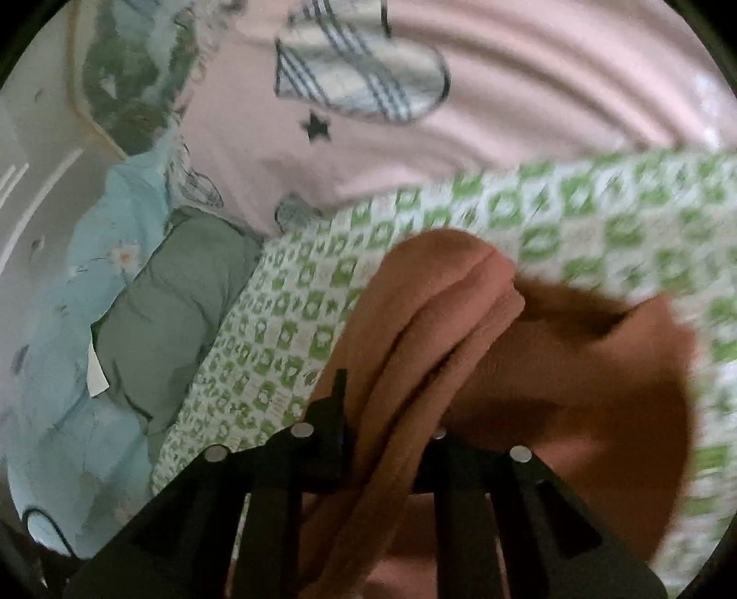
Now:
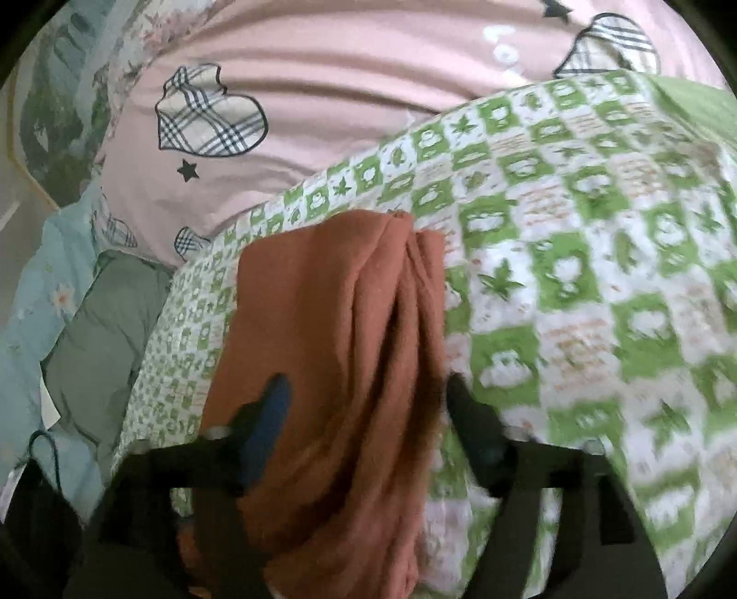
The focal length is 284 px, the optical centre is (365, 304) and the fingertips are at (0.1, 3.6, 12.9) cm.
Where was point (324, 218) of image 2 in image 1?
[520, 236]
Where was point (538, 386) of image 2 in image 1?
out of view
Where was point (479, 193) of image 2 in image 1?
[716, 290]
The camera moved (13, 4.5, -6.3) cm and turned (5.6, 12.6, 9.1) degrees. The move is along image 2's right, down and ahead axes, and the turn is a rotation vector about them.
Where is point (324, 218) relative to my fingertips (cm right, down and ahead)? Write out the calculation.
Same point in image 1: (520, 236)
Lens distortion: too large to triangulate
Estimated depth: about 32.9 cm
Right of the camera: about -4.9 cm
Down from the camera: about -10.4 cm
Offset = (right, down, depth) - fingertips = (-4.9, -10.4, 32.9) - (0.1, 3.6, 12.9) = (-5.0, -14.0, 20.0) cm
Is that point where the fingertips would close? no
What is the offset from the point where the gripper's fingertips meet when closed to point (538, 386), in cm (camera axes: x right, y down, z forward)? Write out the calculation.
Same point in image 1: out of view, so can't triangulate
Estimated depth: about 11.5 cm
Right of the camera: about 8.4 cm
Down from the camera: about 4.0 cm
Offset = (right, down, depth) - fingertips = (8.4, 4.0, 11.5) - (0.1, 3.6, 12.9) = (8.3, 0.4, -1.4) cm
Is that point where the fingertips would close? no
